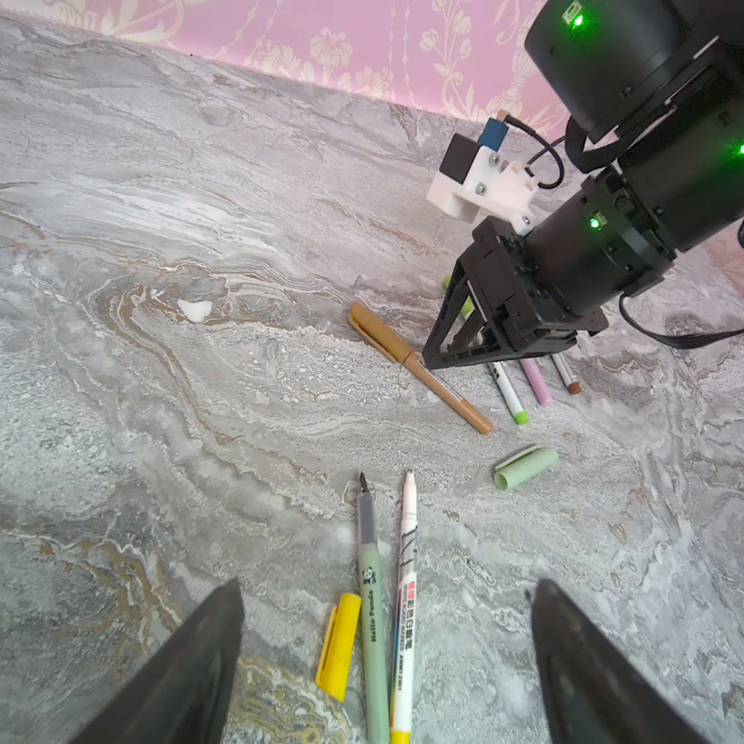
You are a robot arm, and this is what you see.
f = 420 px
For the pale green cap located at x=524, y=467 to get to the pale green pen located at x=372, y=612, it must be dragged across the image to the left.
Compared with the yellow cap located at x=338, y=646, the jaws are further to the right in the image.
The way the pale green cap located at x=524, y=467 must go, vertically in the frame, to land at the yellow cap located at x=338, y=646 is down.
